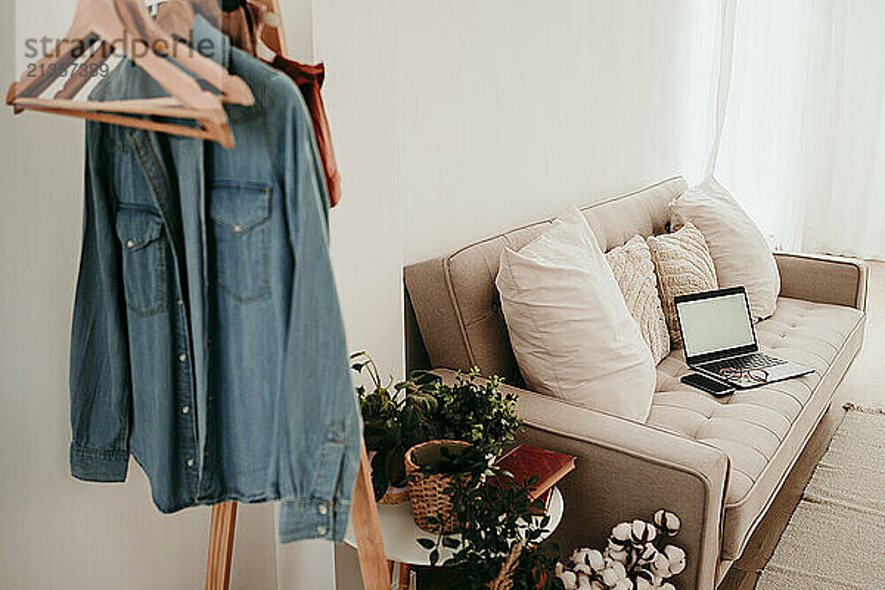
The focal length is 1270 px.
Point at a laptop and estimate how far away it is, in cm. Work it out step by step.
Position in the image: (727, 339)
Edge pixels: (676, 297), (773, 381)
Span in pixels = √((773 - 676)² + (381 - 297)²) = 128 px
True span ≈ 37.8 cm
Depth = focal length × true span / span in pixels = 1270 × 37.8 / 128 = 375.0 cm
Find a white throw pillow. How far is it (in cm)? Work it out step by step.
Position in the image: (574, 323)
Edge pixels: (533, 242), (627, 418)
Span in pixels = √((627 - 533)² + (418 - 242)²) = 200 px
True span ≈ 48.0 cm
Depth = focal length × true span / span in pixels = 1270 × 48.0 / 200 = 304.8 cm
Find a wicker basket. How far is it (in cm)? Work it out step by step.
Position in the image: (431, 487)
Edge pixels: (428, 441), (434, 531)
Span in pixels = √((434 - 428)² + (531 - 441)²) = 90 px
True span ≈ 17.7 cm
Depth = focal length × true span / span in pixels = 1270 × 17.7 / 90 = 249.8 cm
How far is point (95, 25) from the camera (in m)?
1.955
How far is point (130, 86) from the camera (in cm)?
204.2
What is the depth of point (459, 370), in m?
3.116
